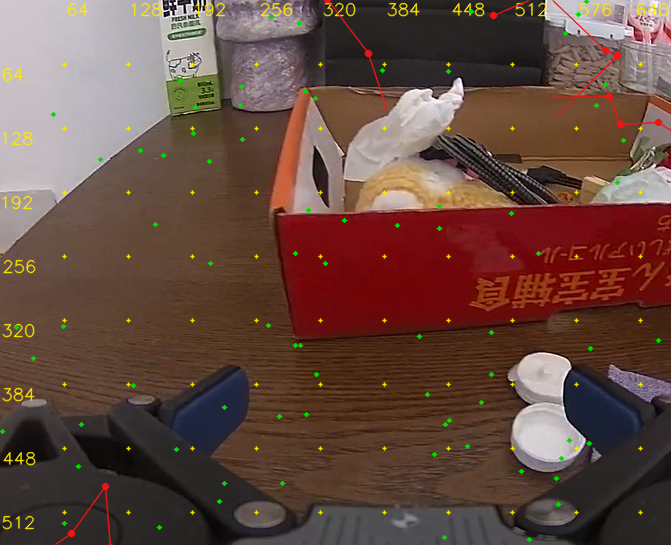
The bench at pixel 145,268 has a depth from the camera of 12.3 in.
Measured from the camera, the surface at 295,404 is 8.4 in away.
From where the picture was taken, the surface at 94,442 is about 3.4 in away.
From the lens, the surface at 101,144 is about 30.5 in away.
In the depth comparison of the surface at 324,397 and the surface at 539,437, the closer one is the surface at 539,437.
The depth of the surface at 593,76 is 19.8 in.
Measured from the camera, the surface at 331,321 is 9.3 in away.
